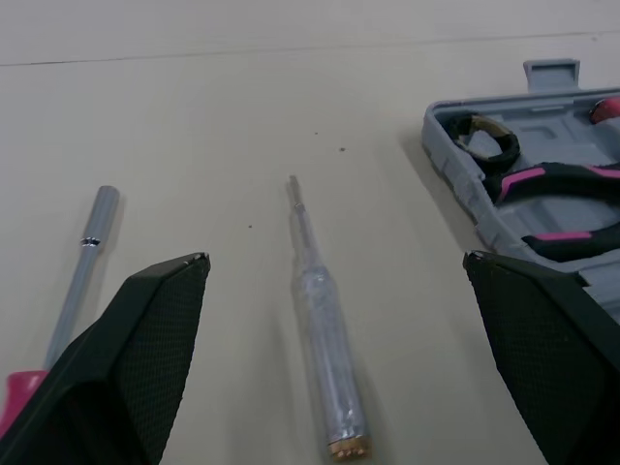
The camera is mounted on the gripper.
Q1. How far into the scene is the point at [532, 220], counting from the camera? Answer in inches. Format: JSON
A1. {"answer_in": 7.5}

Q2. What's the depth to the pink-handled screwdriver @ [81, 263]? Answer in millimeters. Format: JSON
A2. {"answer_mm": 161}

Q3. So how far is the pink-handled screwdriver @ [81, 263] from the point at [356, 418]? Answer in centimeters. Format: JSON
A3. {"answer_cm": 12.7}

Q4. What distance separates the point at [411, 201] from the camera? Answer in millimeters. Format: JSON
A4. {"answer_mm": 202}

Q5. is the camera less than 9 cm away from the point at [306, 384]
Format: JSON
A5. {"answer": false}

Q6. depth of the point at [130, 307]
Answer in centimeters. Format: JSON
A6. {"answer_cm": 6.7}

